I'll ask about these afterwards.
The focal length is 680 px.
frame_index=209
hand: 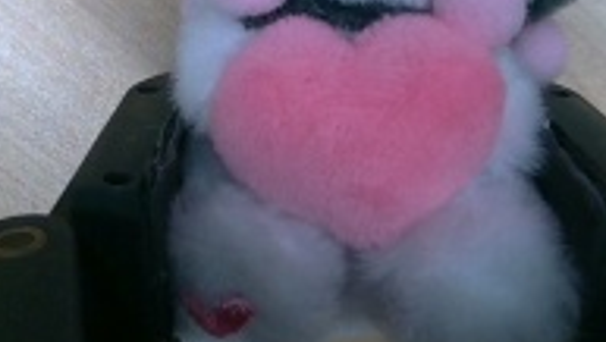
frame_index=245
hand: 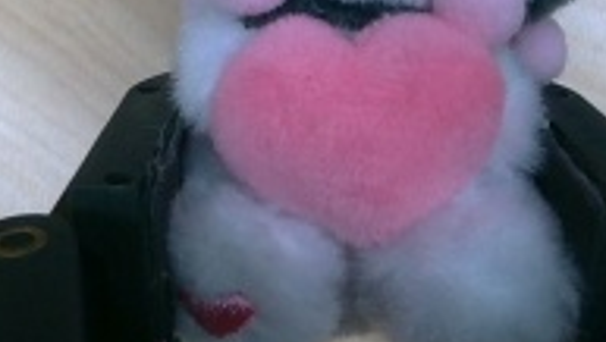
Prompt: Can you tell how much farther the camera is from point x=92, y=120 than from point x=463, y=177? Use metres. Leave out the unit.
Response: 0.104

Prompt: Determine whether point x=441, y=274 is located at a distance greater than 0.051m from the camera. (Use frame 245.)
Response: yes

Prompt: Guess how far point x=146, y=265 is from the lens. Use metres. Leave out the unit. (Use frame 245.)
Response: 0.077

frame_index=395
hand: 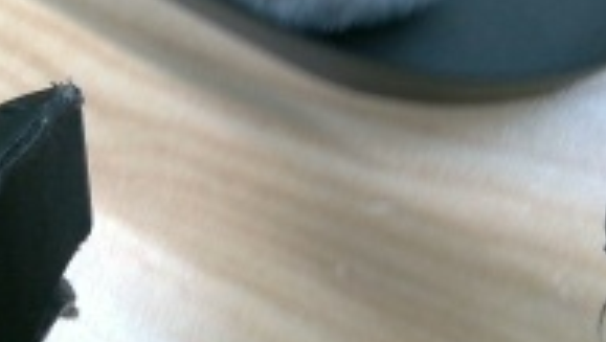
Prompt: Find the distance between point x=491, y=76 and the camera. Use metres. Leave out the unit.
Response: 0.134

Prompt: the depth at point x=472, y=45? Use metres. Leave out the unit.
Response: 0.149

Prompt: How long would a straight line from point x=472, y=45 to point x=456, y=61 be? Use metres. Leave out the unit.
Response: 0.005

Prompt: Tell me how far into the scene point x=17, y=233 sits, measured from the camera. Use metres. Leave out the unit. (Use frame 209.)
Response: 0.073

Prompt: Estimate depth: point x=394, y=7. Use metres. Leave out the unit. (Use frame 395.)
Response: 0.130

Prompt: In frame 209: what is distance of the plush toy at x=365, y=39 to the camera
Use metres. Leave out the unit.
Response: 0.075

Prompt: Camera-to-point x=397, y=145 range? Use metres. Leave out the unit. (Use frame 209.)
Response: 0.074

